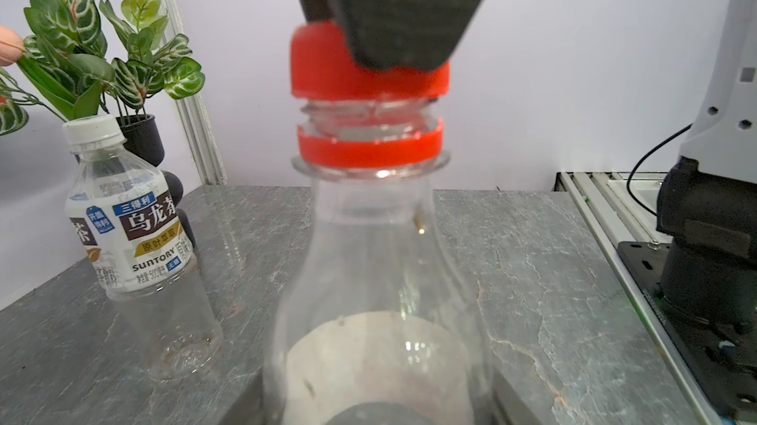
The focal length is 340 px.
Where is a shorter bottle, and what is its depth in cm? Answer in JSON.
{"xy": [122, 211], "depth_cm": 22.8}
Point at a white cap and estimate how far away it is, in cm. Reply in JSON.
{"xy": [92, 133], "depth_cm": 22.1}
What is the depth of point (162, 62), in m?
0.39
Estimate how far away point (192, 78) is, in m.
0.42
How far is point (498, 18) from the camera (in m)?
0.53
